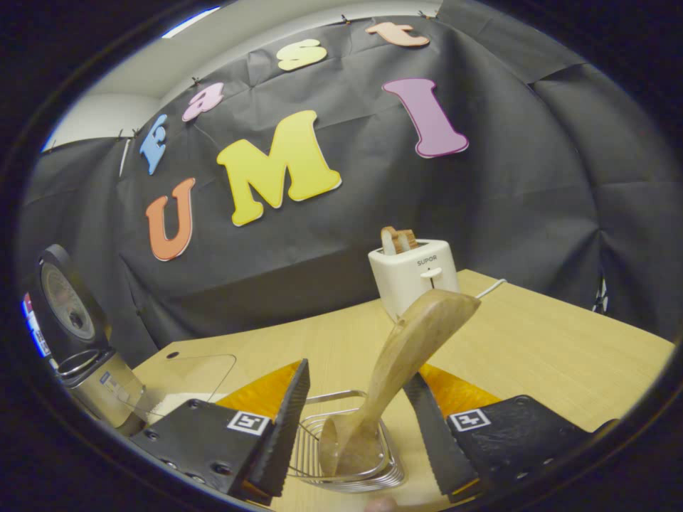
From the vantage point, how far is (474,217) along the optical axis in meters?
0.551

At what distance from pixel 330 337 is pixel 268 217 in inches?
15.69

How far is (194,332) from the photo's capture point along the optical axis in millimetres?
742

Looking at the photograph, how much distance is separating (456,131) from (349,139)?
29.9 centimetres

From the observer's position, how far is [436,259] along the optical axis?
0.362m

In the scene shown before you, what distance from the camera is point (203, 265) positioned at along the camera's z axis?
0.690m

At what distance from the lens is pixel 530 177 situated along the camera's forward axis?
48.1 centimetres

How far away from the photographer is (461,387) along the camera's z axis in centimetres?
8.9

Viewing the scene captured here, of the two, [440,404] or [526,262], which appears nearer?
[440,404]

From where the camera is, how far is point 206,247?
0.682 m

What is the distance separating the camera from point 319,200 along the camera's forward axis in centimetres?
59.7

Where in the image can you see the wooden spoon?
(395, 370)

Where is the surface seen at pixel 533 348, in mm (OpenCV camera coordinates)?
(277, 142, 226)

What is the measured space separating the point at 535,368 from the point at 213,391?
1.779 ft

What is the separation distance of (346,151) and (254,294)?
53.4cm

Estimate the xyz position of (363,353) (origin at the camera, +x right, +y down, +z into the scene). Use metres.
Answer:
(0.038, 0.195, 0.384)

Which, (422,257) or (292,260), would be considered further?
(292,260)

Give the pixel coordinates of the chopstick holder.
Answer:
[388, 471]

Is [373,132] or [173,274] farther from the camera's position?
[173,274]
